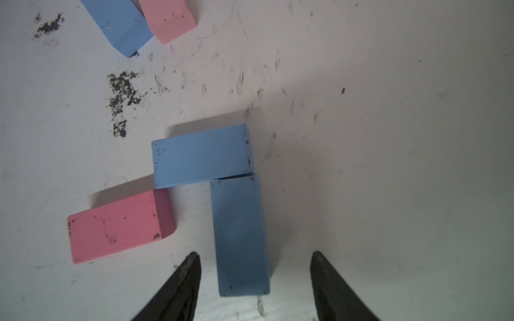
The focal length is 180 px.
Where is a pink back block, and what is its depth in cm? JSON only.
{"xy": [166, 19], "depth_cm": 12.0}
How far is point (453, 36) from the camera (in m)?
0.112
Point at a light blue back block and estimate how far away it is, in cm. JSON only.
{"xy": [120, 25], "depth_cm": 12.4}
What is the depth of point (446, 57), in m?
0.111
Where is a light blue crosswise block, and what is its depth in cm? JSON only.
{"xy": [203, 155], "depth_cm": 10.9}
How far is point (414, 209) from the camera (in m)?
0.106
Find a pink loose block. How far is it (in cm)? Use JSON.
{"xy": [120, 225], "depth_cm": 11.0}
